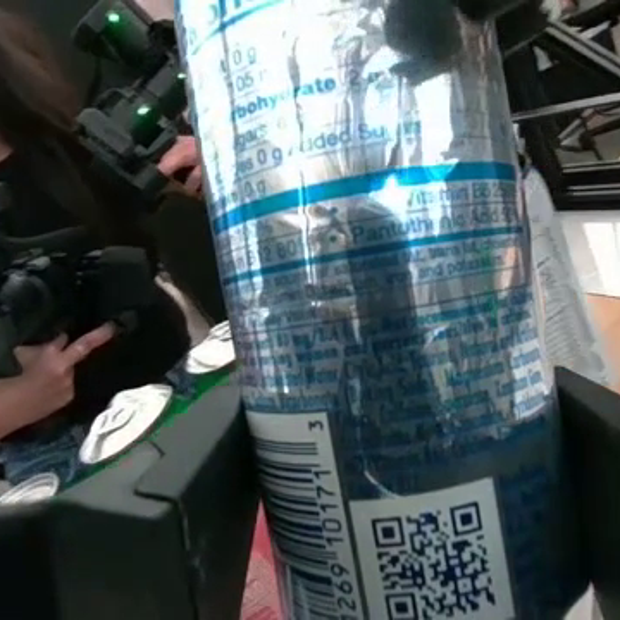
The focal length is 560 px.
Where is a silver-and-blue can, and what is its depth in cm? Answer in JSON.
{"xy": [371, 226], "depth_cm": 7.4}
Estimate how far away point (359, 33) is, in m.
0.074
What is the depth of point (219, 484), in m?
0.077
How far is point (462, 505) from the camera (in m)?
0.074
